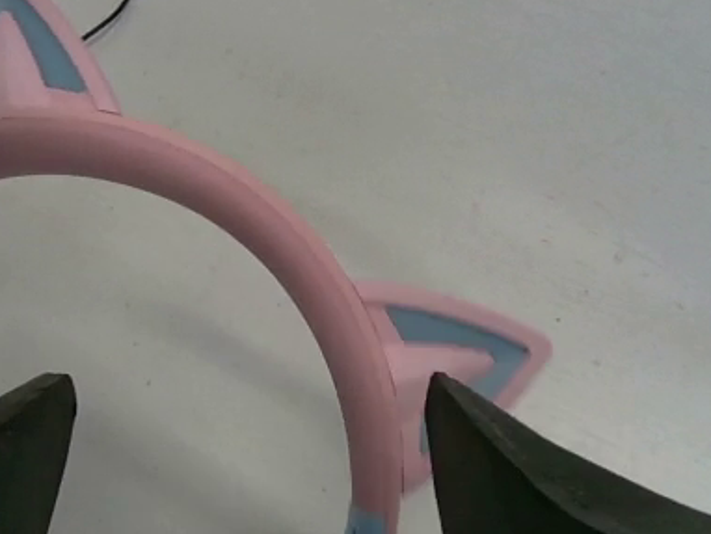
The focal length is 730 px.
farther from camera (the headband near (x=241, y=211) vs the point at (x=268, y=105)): the point at (x=268, y=105)
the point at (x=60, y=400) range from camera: 13.8 cm
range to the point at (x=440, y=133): 36.0 cm
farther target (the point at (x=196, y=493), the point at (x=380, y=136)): the point at (x=380, y=136)
